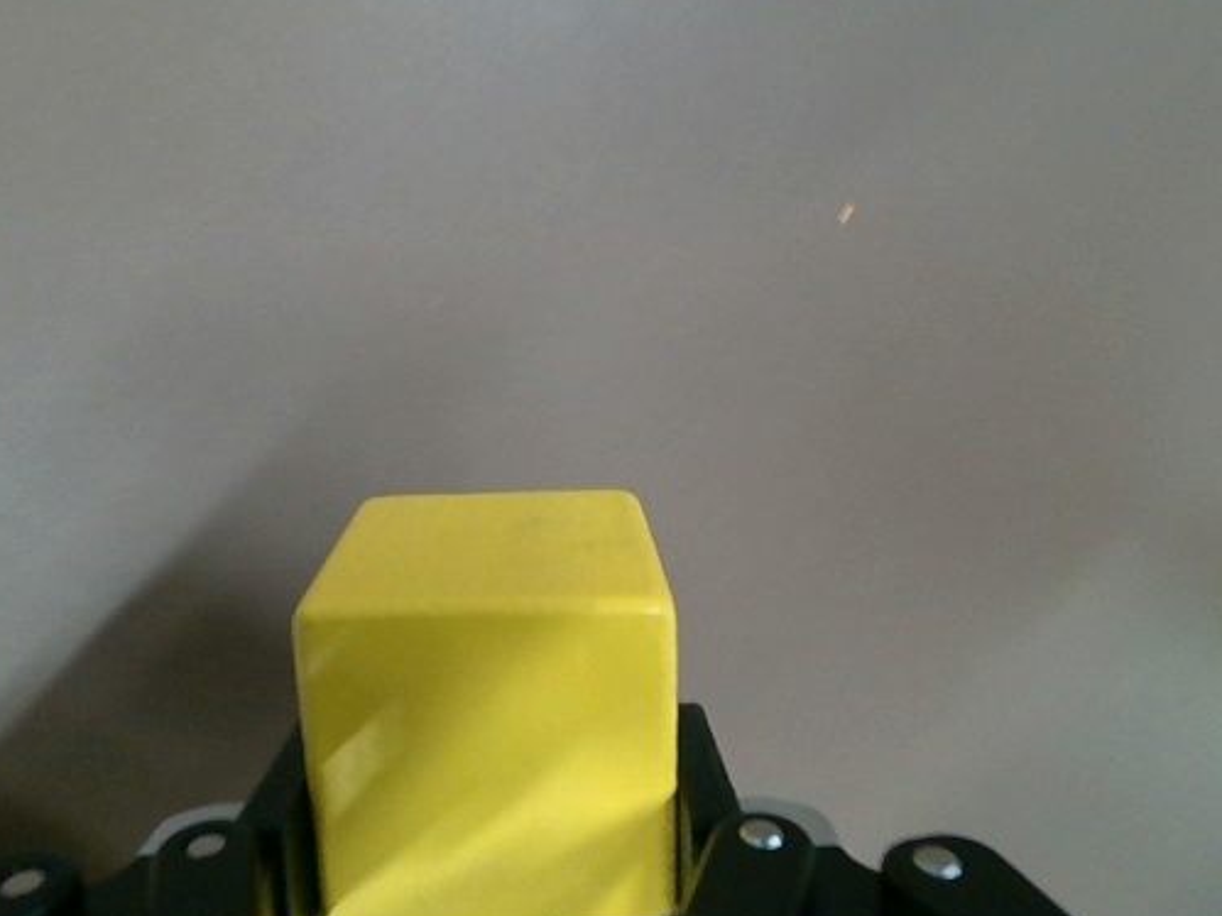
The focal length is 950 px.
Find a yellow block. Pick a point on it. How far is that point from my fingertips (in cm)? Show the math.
Where the fingertips would meet: pixel (504, 748), depth ≈ 16.4 cm
Yellow block: pixel (488, 633), depth ≈ 12.8 cm
Ahead = object depth - fingertip depth = 12.8 - 16.4 = -3.6 cm
Right of the fingertips ≈ 0.0 cm
Down from the fingertips ≈ -2.9 cm
Total distance = sqrt(ahead^2 + right^2 + down^2) = sqrt((-3.6)^2 + 0.0^2 + (-2.9)^2) = 4.6 cm
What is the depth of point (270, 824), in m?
0.12
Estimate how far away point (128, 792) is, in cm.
40.0
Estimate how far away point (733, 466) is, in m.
0.41
